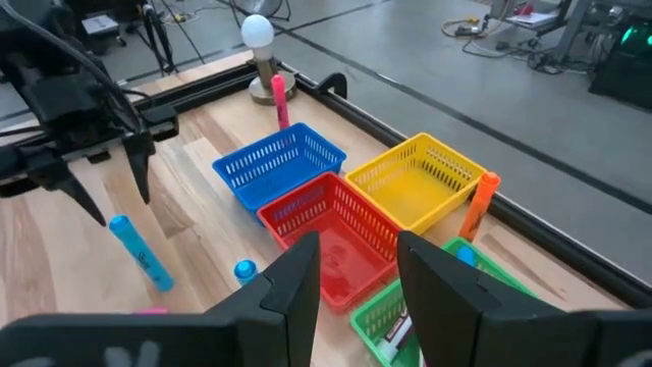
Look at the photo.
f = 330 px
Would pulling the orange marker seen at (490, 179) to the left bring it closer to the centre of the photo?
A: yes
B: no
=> A
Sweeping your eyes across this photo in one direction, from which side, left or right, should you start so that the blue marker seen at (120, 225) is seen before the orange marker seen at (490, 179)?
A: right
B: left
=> B
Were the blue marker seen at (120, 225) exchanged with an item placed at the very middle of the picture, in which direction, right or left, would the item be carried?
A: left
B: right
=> A
